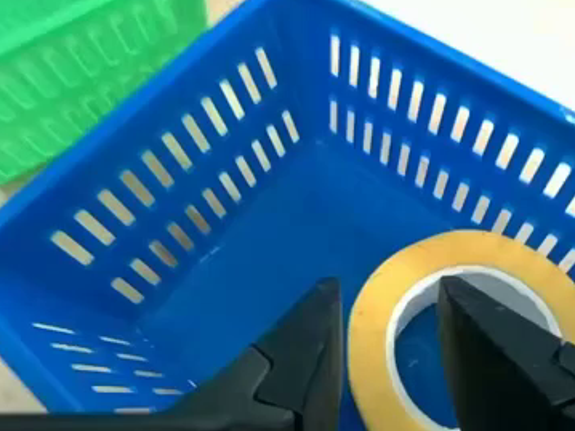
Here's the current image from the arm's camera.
Which one, up or down in the camera frame, makes the tool point straight at the yellow tape roll at (380,350)?
Down, toward the yellow tape roll at (380,350).

